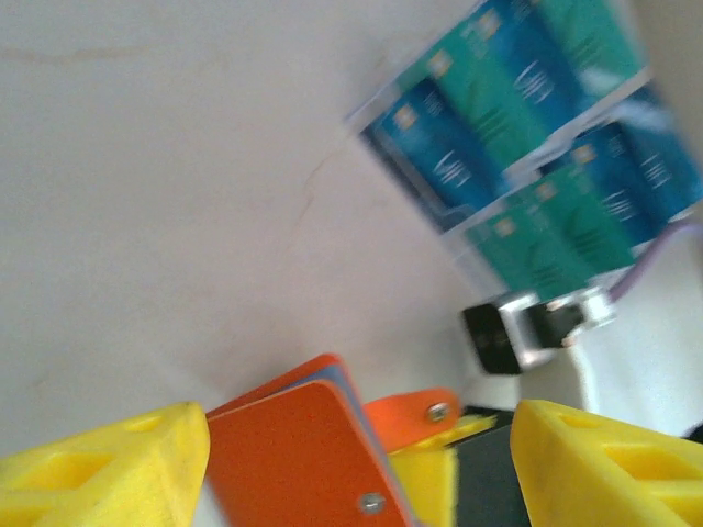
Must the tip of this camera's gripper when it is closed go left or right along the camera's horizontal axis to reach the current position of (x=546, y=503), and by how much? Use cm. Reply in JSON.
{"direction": "right", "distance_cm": 3.5}

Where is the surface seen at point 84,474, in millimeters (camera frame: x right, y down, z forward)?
(-45, 36, 72)

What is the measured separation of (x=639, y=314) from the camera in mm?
433

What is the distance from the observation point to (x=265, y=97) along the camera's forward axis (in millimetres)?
233

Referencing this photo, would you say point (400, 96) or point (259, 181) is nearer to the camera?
point (259, 181)

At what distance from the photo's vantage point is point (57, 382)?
0.160 meters

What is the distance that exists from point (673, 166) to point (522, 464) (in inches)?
10.63

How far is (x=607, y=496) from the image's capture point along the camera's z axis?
0.061 meters

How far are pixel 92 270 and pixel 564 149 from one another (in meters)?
0.263

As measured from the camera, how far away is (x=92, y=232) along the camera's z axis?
0.176 m

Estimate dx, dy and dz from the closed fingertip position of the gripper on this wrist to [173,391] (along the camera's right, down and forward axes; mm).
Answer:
(-77, 19, 88)

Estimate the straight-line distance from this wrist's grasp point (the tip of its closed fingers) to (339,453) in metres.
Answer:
0.071

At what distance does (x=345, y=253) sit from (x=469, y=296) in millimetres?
102

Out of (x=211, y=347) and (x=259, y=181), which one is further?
(x=259, y=181)

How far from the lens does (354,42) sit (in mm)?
278

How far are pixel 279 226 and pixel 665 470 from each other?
0.609ft

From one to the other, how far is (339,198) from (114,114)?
0.118 metres

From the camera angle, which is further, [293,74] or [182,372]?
[293,74]

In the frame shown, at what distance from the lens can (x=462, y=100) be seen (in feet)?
0.820

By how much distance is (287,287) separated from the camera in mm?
220

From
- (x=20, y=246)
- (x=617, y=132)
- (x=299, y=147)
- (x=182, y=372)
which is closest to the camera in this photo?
(x=20, y=246)

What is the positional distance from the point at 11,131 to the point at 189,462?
6.23 inches

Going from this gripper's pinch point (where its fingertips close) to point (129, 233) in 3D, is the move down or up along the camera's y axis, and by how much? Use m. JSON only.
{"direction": "up", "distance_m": 0.047}

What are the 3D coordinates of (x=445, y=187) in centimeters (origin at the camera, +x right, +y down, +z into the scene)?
(5.8, -4.7, 26.9)

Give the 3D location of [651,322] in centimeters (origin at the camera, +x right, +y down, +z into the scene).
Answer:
(31.2, 6.2, 44.6)

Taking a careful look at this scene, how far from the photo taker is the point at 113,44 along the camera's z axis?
19.3cm

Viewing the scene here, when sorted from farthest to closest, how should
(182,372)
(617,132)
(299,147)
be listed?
(617,132) → (299,147) → (182,372)
